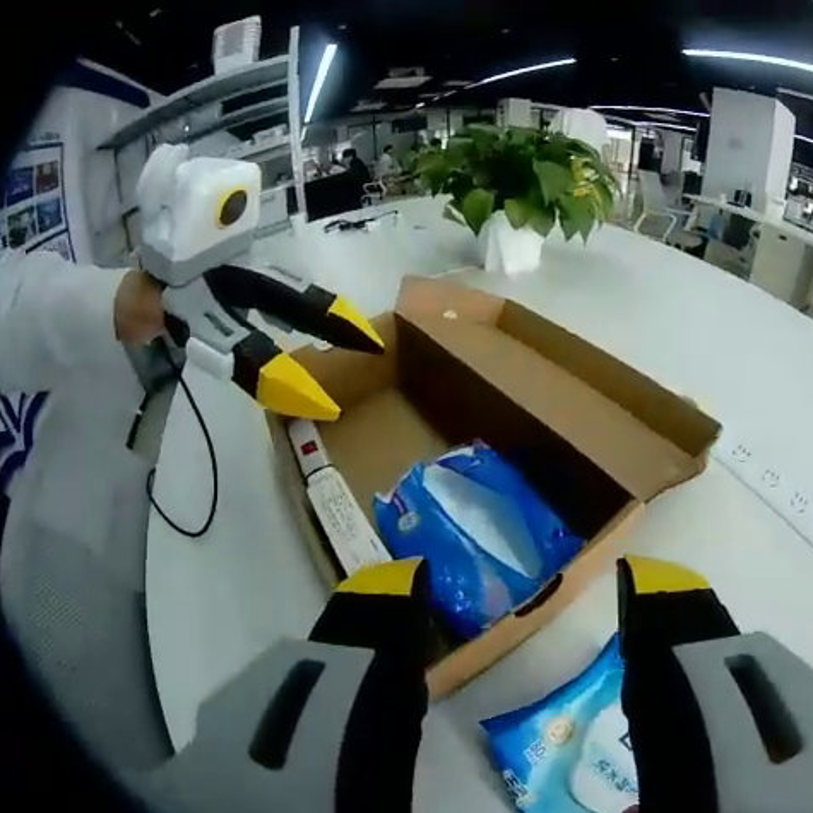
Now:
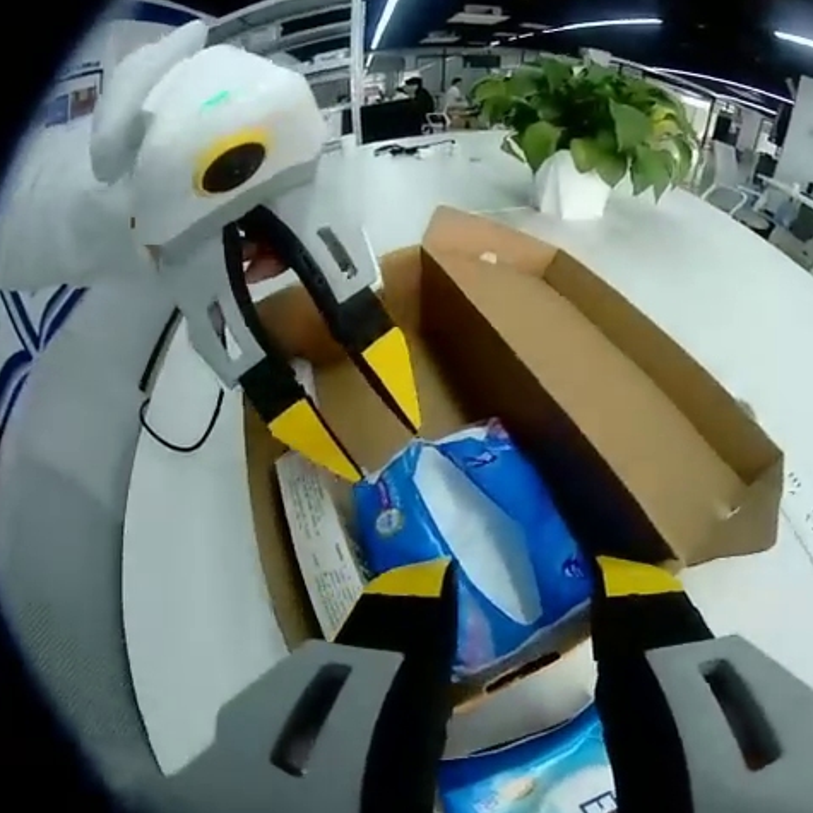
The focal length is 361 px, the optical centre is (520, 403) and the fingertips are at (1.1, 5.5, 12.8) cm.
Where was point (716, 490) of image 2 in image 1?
[671, 462]
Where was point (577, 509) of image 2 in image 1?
[556, 491]
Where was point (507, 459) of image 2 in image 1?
[495, 462]
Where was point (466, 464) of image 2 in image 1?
[465, 469]
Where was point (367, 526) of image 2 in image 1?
[389, 529]
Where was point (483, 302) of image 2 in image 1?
[455, 348]
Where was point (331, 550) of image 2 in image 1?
[366, 545]
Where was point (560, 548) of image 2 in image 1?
[547, 521]
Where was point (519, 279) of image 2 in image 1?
[479, 329]
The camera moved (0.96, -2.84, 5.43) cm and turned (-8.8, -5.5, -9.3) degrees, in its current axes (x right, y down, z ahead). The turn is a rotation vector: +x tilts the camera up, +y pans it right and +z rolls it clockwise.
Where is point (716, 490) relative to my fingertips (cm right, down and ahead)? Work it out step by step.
Match in image 1: (671, 462)
Lens distortion: too large to triangulate
Depth ≈ 19.3 cm
Right of the camera ≈ 12.0 cm
Down from the camera ≈ 5.3 cm
From the fingertips = (right, down, depth) - fingertips = (12.0, 5.3, 19.3) - (1.1, 5.5, 12.8) = (10.9, -0.2, 6.5) cm
Between the fingers? no
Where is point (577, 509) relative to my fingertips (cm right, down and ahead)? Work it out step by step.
Match in image 1: (556, 491)
Lens distortion: small
With the camera's turn undone = (556, 491) rotated by (8.8, 5.5, 9.3) degrees = (580, 442)
Parallax in y = 442 - 509 = -67 px
Pixels from centre = 442 - 403 = 39 px
Depth = (focal length × move down - pixels from centre × move ahead) / parallax = (361 × (-2.84) - 39 × 5.43) / (-67) = (-1025.24 - 211.77) / (-67) = -1237.01 / (-67) = 18.5 cm
Right of the camera ≈ 3.0 cm
Down from the camera ≈ 5.7 cm
From the fingertips = (right, down, depth) - fingertips = (3.0, 5.7, 18.5) - (1.1, 5.5, 12.8) = (1.9, 0.2, 5.7) cm
Between the fingers? no
